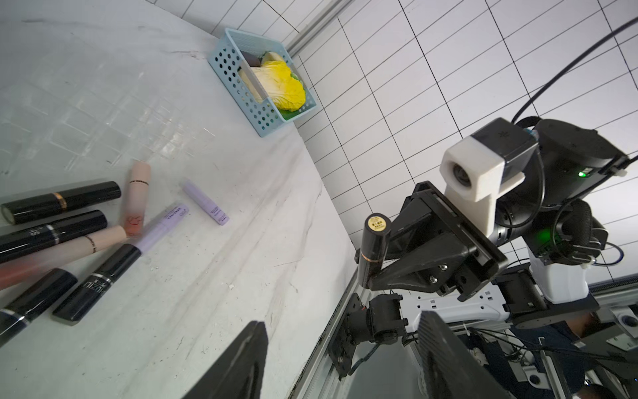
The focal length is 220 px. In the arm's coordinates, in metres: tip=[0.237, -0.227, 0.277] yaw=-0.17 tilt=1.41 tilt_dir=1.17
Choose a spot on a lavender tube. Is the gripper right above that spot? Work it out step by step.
Lavender tube: pixel (207, 204)
Where the gripper would land: (90, 398)
Error right in the picture ~ 0.003 m
Error up in the picture ~ 0.220 m
Picture right, in the arm's axes = (cos(yaw), sin(yaw)) = (cos(-0.17), sin(-0.17)) = (0.986, -0.169)
Picture up, in the arm's axes = (-sin(yaw), cos(yaw)) = (0.169, 0.986)
Move = error right * picture right + error up * picture up = 0.003 * (0.986, -0.169) + 0.220 * (0.169, 0.986) = (0.040, 0.216) m
Target = tip + move = (0.237, -0.227) + (0.040, 0.216) = (0.277, -0.011) m
Distance to move = sqrt(0.040**2 + 0.216**2) = 0.220 m
Lined up (within 0.02 m)? 0.220 >= 0.02, so no
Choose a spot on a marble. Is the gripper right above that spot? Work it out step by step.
Marble: pixel (269, 268)
Where the gripper would land: (90, 398)
Error right in the picture ~ 0.156 m
Error up in the picture ~ 0.194 m
Picture right, in the arm's axes = (cos(yaw), sin(yaw)) = (cos(-0.17), sin(-0.17)) = (0.986, -0.169)
Picture up, in the arm's axes = (-sin(yaw), cos(yaw)) = (0.169, 0.986)
Move = error right * picture right + error up * picture up = 0.156 * (0.986, -0.169) + 0.194 * (0.169, 0.986) = (0.187, 0.165) m
Target = tip + move = (0.237, -0.227) + (0.187, 0.165) = (0.424, -0.062) m
Distance to move = sqrt(0.187**2 + 0.165**2) = 0.249 m
Lined up (within 0.02 m)? 0.249 >= 0.02, so no
